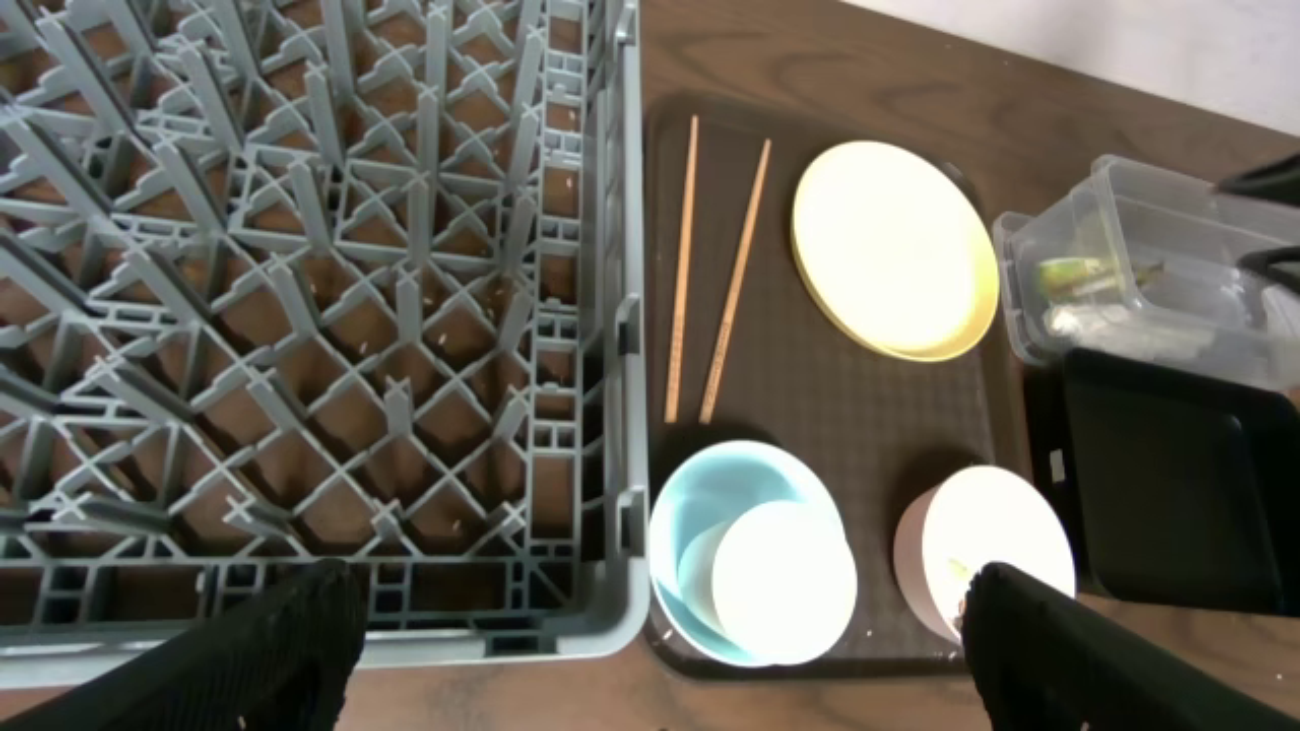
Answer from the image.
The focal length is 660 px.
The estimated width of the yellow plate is 185 millimetres.
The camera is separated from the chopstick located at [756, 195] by 496 millimetres.
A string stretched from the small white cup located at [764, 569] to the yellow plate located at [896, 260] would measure 303 millimetres.
